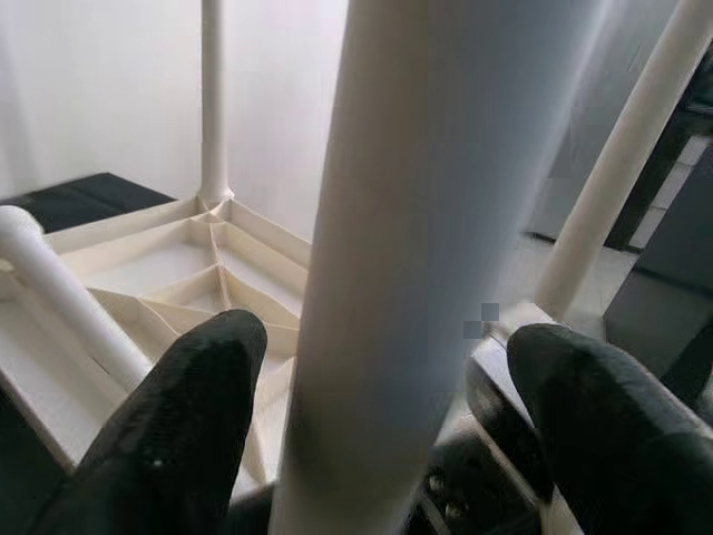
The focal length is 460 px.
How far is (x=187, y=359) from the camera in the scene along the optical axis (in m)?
0.075

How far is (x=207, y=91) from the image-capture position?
21.97 inches

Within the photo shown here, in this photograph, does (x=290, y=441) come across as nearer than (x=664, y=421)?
No

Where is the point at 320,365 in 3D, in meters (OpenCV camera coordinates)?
(-0.007, 0.018, 0.084)

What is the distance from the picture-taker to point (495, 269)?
0.242 feet

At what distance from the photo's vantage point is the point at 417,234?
6.6cm

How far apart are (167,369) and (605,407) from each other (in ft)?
0.228

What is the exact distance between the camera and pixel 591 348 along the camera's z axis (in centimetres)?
8.0

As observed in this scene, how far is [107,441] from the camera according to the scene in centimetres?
6.1

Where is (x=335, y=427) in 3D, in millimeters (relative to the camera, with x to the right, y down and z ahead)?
(-4, 30, 86)

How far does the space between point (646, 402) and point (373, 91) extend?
6.0 centimetres

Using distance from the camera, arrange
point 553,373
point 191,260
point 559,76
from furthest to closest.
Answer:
point 191,260, point 553,373, point 559,76

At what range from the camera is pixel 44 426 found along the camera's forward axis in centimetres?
33.9

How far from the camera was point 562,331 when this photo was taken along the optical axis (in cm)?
9.1

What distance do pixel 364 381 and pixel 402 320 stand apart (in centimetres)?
1.5

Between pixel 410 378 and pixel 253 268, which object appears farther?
pixel 253 268

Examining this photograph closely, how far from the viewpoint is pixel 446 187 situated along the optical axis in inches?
2.49

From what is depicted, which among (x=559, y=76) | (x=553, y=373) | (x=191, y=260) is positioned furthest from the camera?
(x=191, y=260)

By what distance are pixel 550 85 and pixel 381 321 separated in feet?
0.137

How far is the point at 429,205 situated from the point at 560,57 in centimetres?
2.6

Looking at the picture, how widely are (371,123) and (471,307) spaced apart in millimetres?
33

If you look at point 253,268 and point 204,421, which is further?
point 253,268

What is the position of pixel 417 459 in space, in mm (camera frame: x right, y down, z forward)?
(12, 39, 91)
